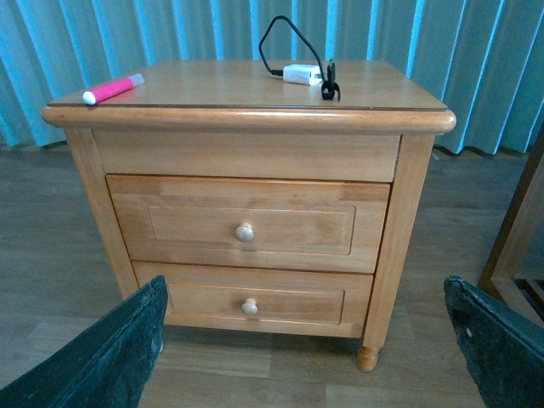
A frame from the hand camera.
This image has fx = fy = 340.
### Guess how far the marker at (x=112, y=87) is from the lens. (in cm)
43 centimetres

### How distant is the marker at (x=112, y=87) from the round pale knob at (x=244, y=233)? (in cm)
25 centimetres

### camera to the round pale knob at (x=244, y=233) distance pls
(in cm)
45 centimetres

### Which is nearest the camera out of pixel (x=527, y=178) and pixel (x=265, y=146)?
pixel (x=265, y=146)

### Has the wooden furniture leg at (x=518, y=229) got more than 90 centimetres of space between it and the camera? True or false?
false

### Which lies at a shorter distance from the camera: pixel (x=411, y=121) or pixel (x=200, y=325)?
pixel (x=411, y=121)

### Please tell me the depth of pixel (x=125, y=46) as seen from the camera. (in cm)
137 centimetres

